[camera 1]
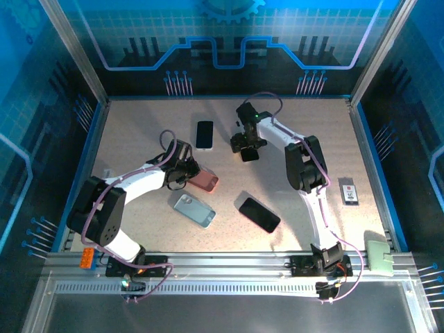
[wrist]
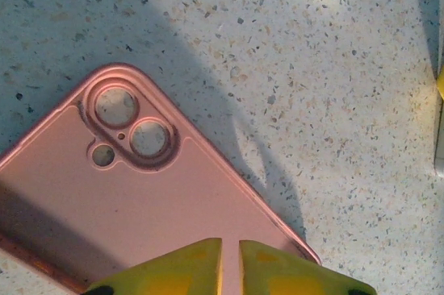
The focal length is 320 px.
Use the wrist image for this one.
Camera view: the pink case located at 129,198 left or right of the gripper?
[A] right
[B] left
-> [B] left
